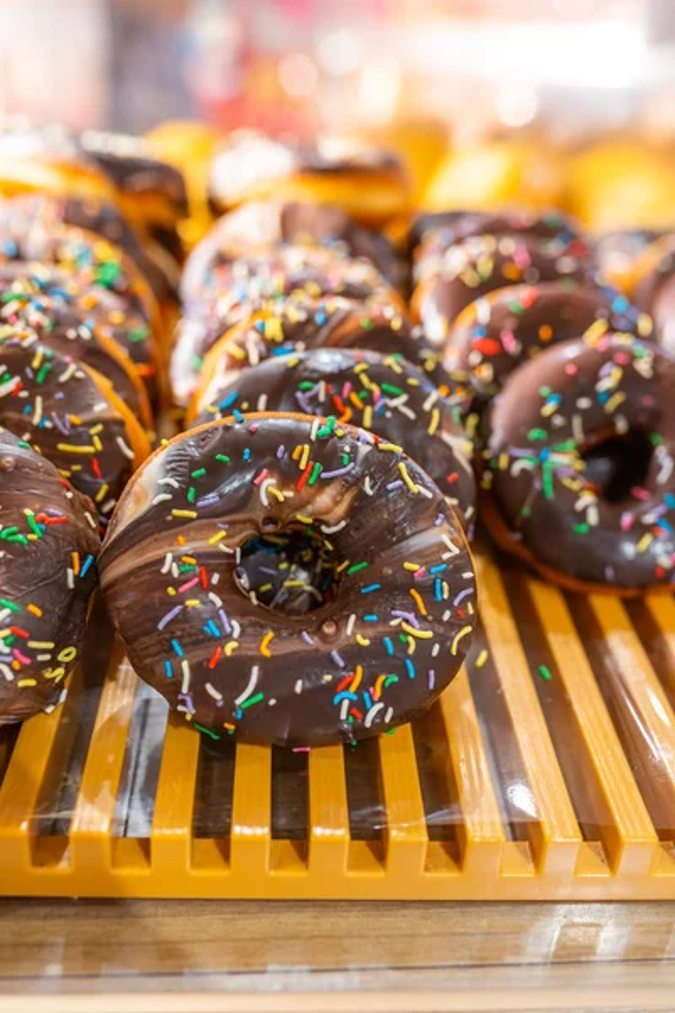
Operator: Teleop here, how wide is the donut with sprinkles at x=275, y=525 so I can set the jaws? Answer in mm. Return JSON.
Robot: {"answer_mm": 90}
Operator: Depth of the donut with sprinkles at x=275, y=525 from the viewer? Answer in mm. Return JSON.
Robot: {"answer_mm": 356}
